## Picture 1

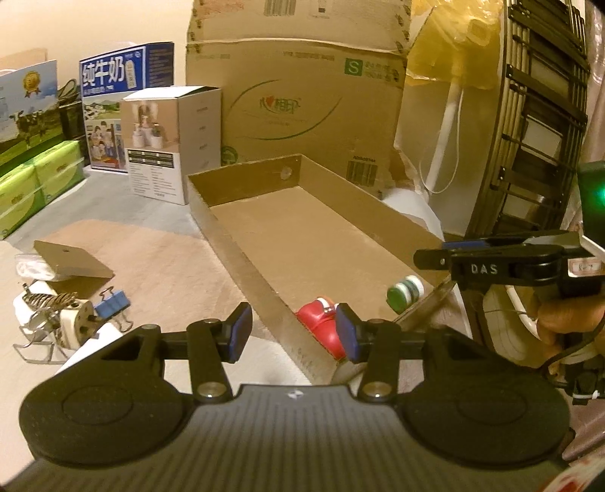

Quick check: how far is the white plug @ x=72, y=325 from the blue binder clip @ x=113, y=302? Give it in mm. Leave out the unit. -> 67
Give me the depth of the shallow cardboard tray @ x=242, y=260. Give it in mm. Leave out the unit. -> 266
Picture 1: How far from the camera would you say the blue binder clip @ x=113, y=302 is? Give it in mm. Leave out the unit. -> 249
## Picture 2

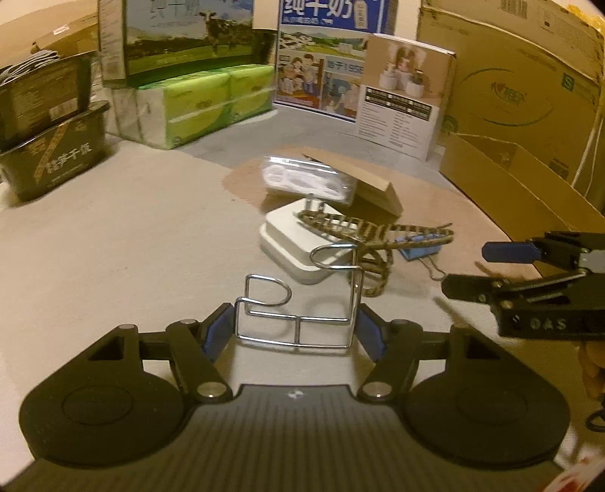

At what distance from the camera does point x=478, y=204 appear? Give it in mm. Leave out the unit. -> 312
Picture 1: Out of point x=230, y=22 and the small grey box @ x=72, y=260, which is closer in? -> small grey box @ x=72, y=260
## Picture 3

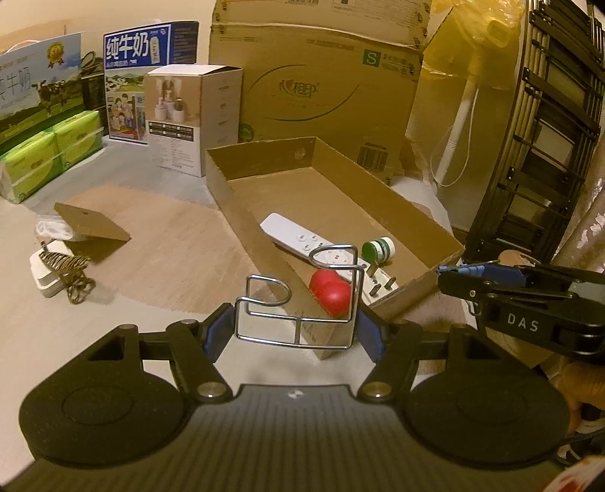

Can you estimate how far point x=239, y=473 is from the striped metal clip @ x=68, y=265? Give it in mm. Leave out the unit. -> 294
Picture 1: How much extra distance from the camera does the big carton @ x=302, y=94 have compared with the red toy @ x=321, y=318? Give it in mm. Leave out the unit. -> 194
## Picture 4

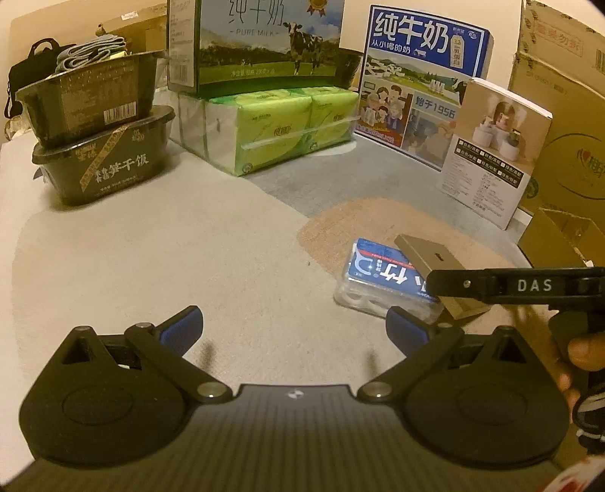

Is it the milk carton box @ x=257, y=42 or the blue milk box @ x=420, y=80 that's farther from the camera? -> blue milk box
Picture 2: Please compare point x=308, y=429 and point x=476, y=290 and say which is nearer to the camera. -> point x=308, y=429
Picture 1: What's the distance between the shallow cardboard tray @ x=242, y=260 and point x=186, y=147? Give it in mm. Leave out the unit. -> 244
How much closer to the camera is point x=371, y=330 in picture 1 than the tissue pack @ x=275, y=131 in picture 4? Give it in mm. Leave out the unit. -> 243
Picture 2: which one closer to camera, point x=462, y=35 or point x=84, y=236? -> point x=84, y=236
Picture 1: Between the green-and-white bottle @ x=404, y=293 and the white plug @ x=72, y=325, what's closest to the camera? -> white plug
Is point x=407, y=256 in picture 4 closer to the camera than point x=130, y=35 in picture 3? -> Yes.
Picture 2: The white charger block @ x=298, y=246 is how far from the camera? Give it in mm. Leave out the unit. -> 192
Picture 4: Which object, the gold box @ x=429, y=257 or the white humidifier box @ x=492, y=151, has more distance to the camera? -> white humidifier box
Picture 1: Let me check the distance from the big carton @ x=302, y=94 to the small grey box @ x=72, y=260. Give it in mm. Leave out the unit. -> 422
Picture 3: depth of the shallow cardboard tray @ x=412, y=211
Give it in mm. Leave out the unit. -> 361
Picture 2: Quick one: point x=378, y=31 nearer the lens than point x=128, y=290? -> No.
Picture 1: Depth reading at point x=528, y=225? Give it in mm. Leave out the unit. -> 857
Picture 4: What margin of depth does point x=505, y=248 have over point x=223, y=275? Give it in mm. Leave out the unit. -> 67
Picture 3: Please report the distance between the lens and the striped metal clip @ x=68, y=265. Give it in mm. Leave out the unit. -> 224
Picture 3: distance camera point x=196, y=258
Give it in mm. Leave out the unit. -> 320
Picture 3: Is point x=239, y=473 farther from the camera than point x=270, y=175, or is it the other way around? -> point x=270, y=175
